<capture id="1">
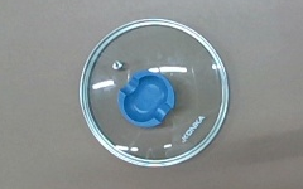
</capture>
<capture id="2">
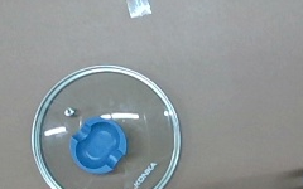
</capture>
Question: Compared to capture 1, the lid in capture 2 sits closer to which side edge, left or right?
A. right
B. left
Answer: B

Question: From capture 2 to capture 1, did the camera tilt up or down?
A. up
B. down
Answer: B

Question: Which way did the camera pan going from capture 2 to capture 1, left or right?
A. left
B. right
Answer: A

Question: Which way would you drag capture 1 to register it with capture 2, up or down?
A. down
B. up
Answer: A

